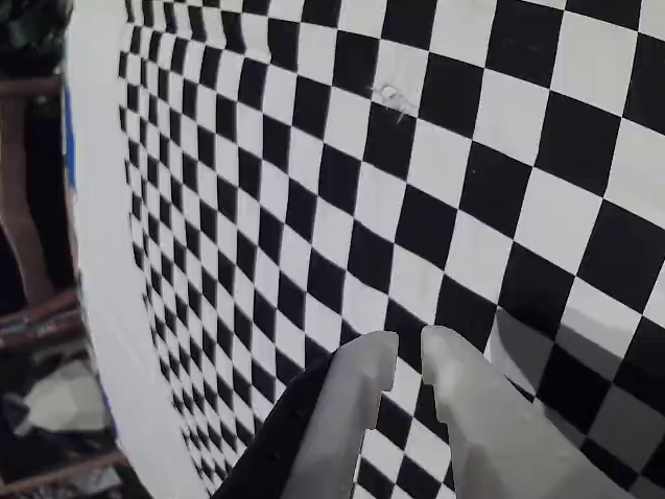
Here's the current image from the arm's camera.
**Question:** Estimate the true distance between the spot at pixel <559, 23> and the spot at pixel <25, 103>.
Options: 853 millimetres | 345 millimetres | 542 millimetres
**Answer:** 853 millimetres

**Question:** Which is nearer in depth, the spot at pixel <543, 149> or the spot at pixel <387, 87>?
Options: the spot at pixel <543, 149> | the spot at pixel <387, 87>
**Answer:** the spot at pixel <543, 149>

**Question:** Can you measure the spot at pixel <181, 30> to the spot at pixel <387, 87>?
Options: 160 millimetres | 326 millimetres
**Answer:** 160 millimetres

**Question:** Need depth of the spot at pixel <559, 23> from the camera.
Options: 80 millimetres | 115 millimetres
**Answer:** 115 millimetres

